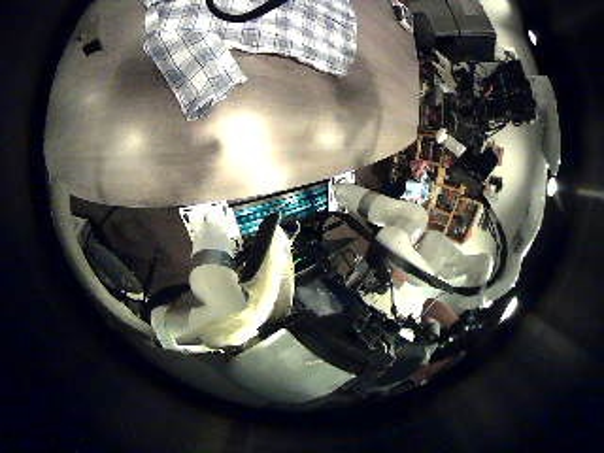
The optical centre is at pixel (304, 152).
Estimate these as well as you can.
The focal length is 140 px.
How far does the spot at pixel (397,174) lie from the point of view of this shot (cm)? Somewhere near 205.4 cm.
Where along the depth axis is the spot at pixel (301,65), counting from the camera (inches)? Approximately 11.2 in.
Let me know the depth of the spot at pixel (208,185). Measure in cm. Roughly 23.1 cm.
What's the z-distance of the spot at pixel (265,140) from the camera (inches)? Close to 10.9 in.
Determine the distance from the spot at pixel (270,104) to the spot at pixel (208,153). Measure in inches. Looks like 5.8 in.
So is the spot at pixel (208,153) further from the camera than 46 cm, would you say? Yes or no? no
